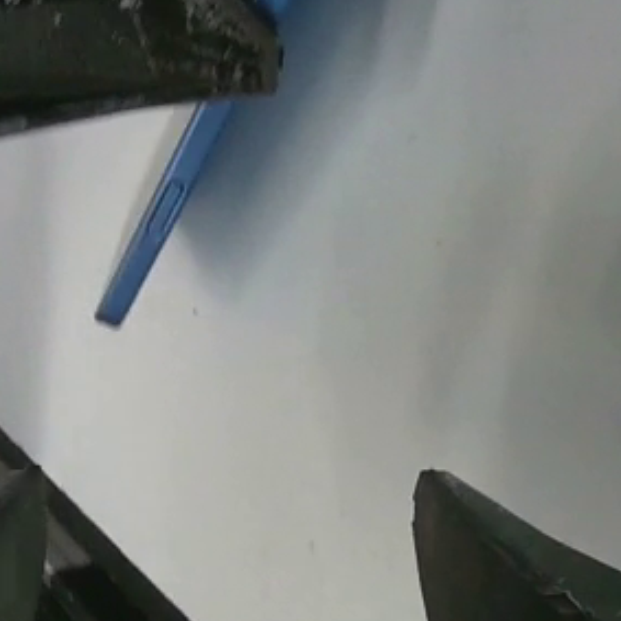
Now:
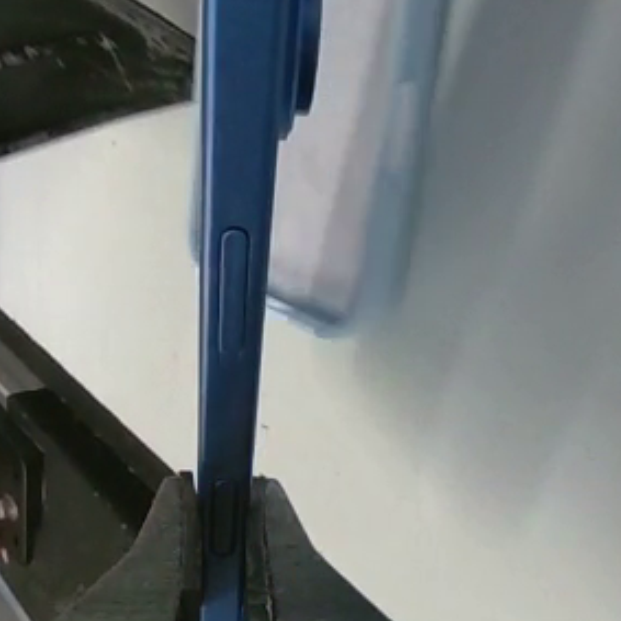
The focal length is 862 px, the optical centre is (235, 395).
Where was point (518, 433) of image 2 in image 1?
out of view
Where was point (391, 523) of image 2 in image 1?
out of view
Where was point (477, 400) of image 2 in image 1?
out of view
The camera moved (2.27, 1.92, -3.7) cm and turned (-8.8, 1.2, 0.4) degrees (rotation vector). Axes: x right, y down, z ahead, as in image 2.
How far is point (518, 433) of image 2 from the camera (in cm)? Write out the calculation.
Same point in image 1: out of view, so can't triangulate
Depth ≈ 18.6 cm
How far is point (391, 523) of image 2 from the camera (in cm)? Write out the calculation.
Same point in image 1: out of view, so can't triangulate
Depth ≈ 22.5 cm
